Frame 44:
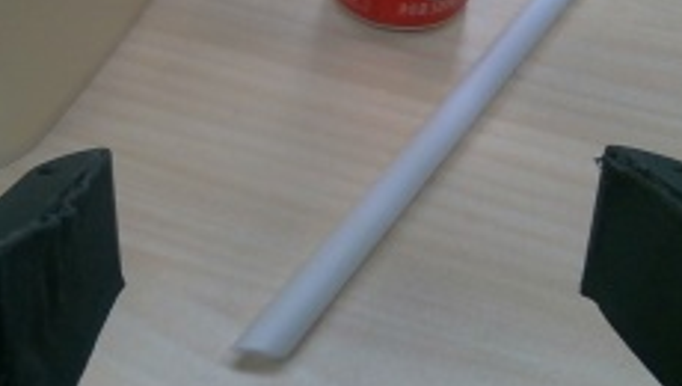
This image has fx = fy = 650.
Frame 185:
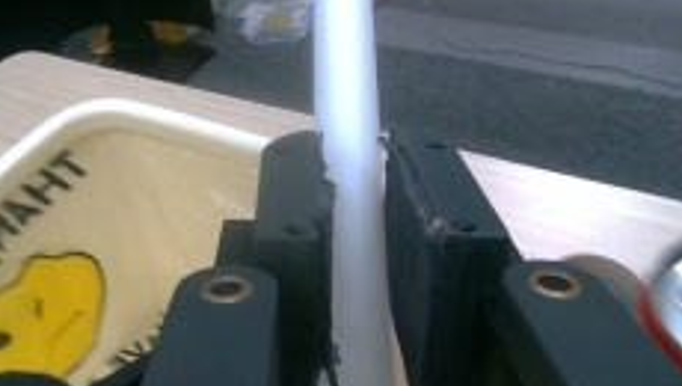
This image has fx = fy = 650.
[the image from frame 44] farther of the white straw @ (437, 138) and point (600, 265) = The white straw @ (437, 138)
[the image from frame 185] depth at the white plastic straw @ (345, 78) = 10.7 cm
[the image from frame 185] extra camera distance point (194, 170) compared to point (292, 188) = 16.8 cm
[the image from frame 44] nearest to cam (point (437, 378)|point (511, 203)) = Point (437, 378)
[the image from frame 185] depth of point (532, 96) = 152.5 cm
